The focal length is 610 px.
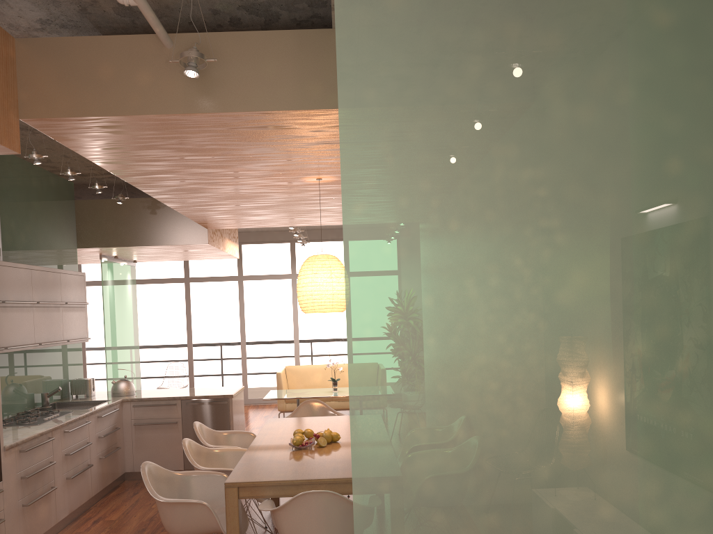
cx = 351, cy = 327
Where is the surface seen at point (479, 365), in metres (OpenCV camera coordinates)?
(0.43, 0.13, 2.08)

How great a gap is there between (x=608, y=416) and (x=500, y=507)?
481mm

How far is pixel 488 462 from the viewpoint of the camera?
82.2 inches

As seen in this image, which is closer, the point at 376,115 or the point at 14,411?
the point at 376,115

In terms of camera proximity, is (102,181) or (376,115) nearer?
(376,115)

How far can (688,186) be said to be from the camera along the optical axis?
6.79ft

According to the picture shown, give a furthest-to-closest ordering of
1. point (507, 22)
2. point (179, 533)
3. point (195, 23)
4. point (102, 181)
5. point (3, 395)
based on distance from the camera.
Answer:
point (102, 181), point (3, 395), point (179, 533), point (195, 23), point (507, 22)

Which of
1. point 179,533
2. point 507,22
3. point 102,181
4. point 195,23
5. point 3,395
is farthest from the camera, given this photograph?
point 102,181

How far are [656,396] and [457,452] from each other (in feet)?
2.32

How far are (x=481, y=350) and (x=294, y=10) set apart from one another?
228 centimetres

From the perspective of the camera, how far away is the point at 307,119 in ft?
10.6

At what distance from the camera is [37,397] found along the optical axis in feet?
20.5

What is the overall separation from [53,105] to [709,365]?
3.14m

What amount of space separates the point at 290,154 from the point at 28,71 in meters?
1.51

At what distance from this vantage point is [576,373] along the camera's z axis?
6.84ft

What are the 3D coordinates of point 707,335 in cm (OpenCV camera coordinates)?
(121, 3, 209)

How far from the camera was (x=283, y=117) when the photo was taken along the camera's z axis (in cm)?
319

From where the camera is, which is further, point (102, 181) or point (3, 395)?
point (102, 181)

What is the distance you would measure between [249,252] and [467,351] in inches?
396

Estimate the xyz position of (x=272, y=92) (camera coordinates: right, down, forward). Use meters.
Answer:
(-0.40, -1.17, 3.08)

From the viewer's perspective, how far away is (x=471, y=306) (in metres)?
2.07

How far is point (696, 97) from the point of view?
206 cm

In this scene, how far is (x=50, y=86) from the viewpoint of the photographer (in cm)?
307
